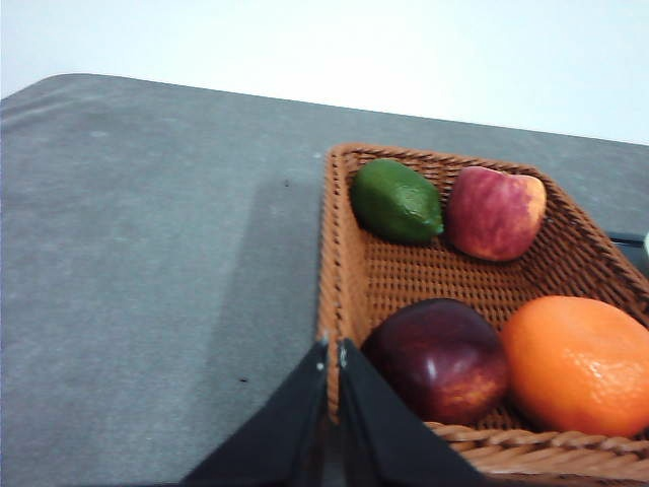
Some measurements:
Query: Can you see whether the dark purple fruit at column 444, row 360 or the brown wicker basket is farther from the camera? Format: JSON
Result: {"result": "brown wicker basket"}
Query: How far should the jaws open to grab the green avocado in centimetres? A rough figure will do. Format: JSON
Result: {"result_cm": 8}
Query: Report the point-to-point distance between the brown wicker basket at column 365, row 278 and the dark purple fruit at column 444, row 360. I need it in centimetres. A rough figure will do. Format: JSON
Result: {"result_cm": 14}
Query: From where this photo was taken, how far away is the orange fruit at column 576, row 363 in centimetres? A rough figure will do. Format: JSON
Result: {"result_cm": 21}
